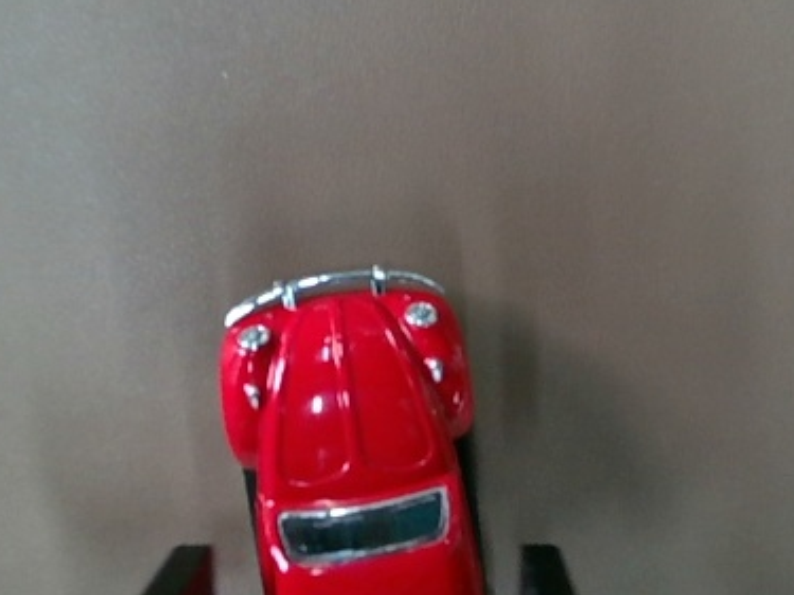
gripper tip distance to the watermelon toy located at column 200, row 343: no watermelon toy in view
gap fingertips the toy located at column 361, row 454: 4.1 cm
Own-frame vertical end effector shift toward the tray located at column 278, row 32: can't see any tray
